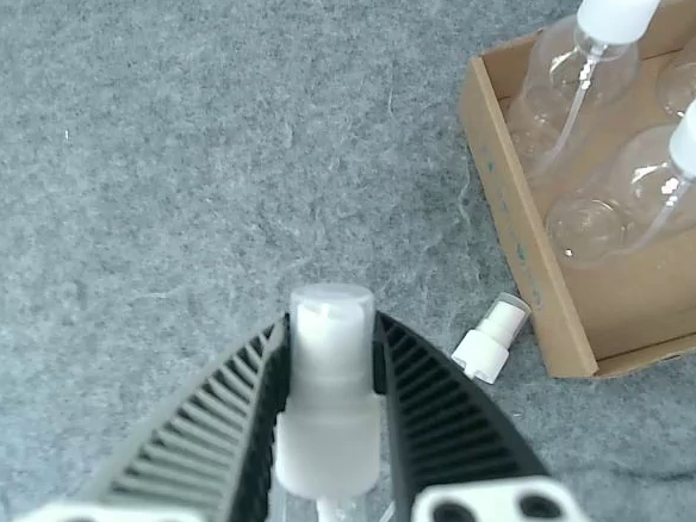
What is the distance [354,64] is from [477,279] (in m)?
0.138

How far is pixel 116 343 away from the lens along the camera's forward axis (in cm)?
28.3

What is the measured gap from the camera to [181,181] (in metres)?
0.300

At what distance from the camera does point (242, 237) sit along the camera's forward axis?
0.947 feet

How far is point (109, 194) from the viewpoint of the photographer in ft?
0.995

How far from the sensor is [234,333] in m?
0.277

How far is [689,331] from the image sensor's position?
259mm

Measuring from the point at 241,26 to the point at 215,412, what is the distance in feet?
0.909

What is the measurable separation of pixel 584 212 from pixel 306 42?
7.07 inches

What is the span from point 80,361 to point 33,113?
0.149 meters

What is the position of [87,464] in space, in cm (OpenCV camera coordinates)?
(-13.1, 10.2, 27.1)

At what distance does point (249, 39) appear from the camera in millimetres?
316

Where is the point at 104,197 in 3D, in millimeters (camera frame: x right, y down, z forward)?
(-135, -35, 303)

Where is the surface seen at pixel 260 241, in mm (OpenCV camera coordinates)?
(-47, -10, 287)

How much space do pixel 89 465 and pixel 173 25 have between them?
249mm

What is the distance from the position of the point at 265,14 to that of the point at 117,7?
0.092 m

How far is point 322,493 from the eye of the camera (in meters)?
0.128

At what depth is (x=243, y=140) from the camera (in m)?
0.301
